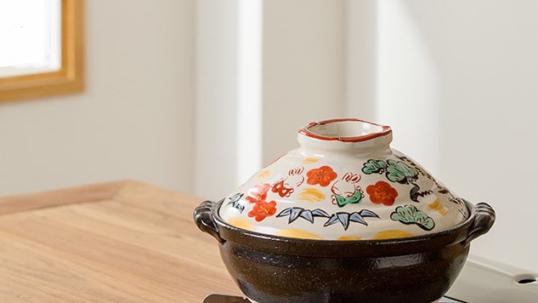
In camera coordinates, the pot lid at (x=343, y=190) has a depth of 4.9 ft.
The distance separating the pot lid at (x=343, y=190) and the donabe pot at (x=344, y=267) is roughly 0.2 ft.
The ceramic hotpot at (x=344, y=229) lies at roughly 4.9 ft from the camera.
